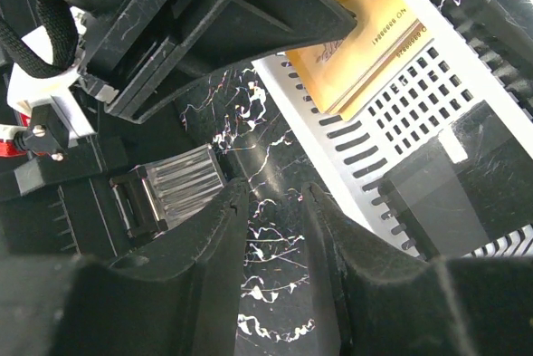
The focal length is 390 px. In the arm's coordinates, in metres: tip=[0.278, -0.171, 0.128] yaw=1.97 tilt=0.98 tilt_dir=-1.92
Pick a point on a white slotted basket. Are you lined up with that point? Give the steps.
White slotted basket: at (355, 149)
Spot straight below the gripper: (420, 137)
Offset right in the image ≈ -0.036 m
Offset up in the image ≈ -0.013 m
Image right, in the arm's axes = (cos(yaw), sin(yaw)) = (cos(1.97), sin(1.97)) = (-0.389, 0.921)
Image up, in the arm's axes = (-sin(yaw), cos(yaw)) = (-0.921, -0.389)
Move = offset right × image right + offset up × image up = -0.036 × (-0.389, 0.921) + (-0.013) × (-0.921, -0.389) = (0.026, -0.028) m
New position = tip + move = (0.278, -0.171) + (0.026, -0.028) = (0.304, -0.199) m
Length of the move = √(0.026² + (-0.028)²) = 0.038 m
Lined up (within 0.02 m)? 0.038 ≥ 0.02, so no
